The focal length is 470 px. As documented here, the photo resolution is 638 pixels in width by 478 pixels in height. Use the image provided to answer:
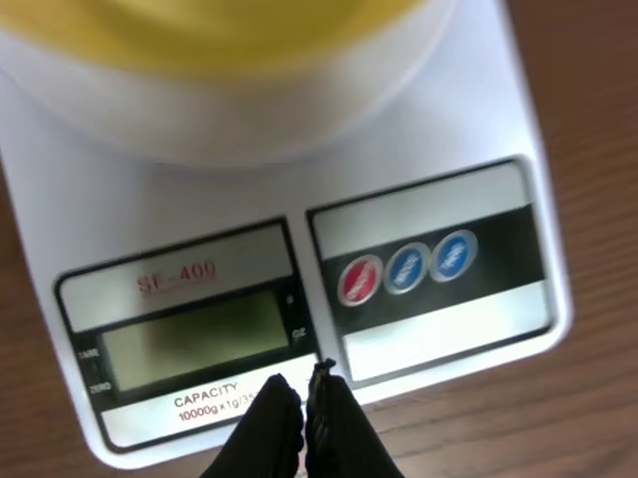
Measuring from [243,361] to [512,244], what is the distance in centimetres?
8.7

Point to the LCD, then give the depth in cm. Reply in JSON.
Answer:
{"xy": [195, 339], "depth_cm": 13.5}

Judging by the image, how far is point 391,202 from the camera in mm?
138

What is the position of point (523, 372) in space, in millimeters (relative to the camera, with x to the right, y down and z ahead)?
(70, 46, 162)

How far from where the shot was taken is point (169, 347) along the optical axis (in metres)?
0.135

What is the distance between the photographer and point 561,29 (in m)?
0.165

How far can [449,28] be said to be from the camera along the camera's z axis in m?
0.137

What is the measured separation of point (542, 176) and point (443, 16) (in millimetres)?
55

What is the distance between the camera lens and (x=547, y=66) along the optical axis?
0.539 ft

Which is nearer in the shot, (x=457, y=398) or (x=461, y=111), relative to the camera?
(x=461, y=111)

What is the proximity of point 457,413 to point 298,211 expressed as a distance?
0.290 feet

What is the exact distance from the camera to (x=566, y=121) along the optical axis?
16.5 cm

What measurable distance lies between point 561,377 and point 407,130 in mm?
101

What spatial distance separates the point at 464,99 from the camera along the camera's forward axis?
0.138 m

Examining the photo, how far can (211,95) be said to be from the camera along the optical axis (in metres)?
0.118

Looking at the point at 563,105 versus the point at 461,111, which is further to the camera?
the point at 563,105

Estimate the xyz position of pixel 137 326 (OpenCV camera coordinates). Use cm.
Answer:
(-5.2, 2.5, 13.3)

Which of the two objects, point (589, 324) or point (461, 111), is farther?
point (589, 324)
